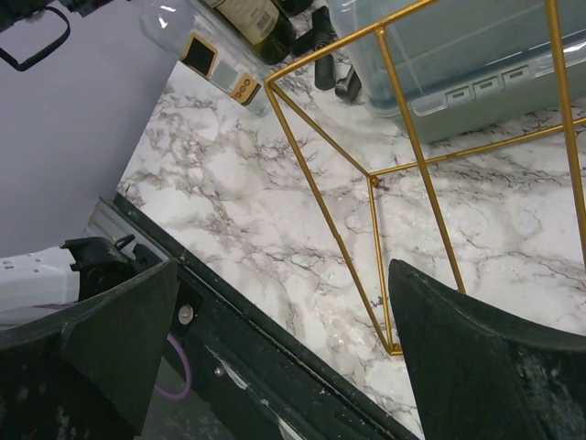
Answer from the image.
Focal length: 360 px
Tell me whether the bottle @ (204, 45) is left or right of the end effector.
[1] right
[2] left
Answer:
[2] left
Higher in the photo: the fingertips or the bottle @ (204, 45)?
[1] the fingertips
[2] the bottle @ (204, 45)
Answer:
[2] the bottle @ (204, 45)
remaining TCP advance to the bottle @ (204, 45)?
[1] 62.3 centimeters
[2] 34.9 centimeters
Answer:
[2] 34.9 centimeters
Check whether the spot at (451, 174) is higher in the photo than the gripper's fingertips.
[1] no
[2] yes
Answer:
[2] yes
